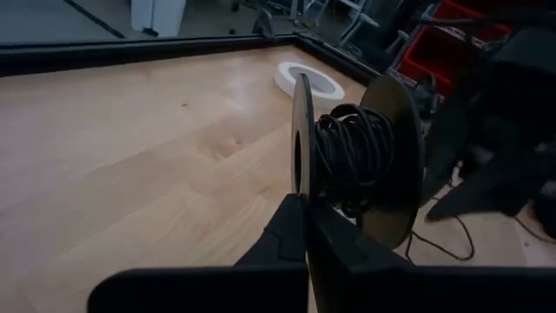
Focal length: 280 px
Would the small round black spool at [356, 152] remain out ahead of the end effector after it moves 0.8 inches forward? Yes or no?

no

The small round black spool at [356, 152] is to the right of the end effector, true? Yes or no?

yes

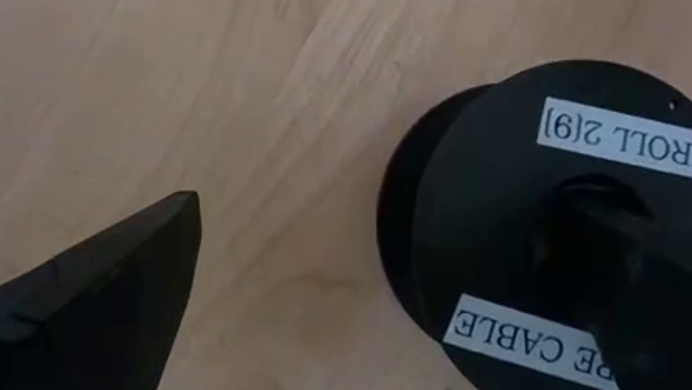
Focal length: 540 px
The puck at [564, 235] is to the right of the end effector, true? Yes or no?

yes

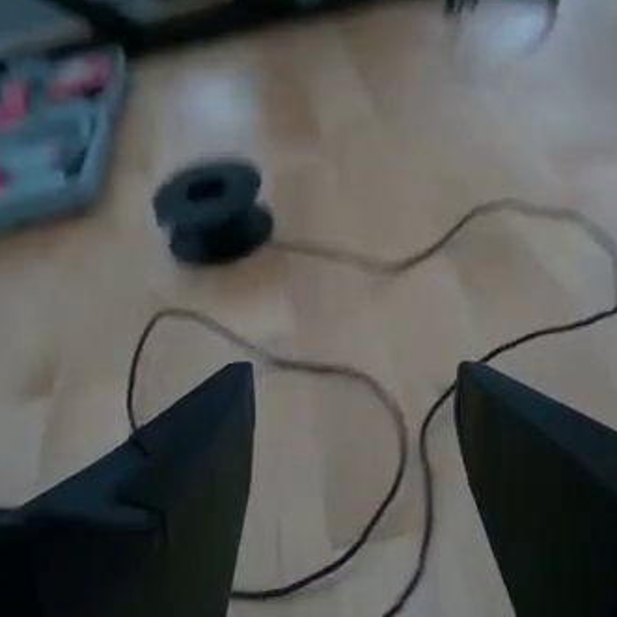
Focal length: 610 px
The puck is to the right of the end effector, true? Yes or no?

no

